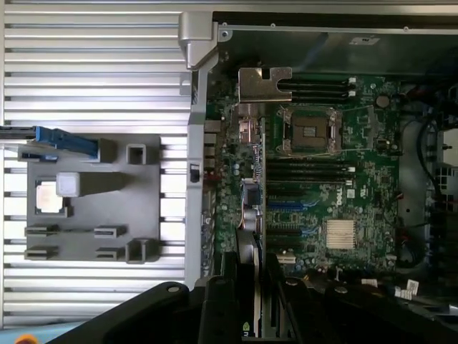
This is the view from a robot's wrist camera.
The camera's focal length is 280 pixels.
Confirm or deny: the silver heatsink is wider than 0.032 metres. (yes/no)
Yes.

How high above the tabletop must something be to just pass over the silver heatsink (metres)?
Approximately 0.021 metres.

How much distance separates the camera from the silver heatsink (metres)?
Approximately 0.433 metres.

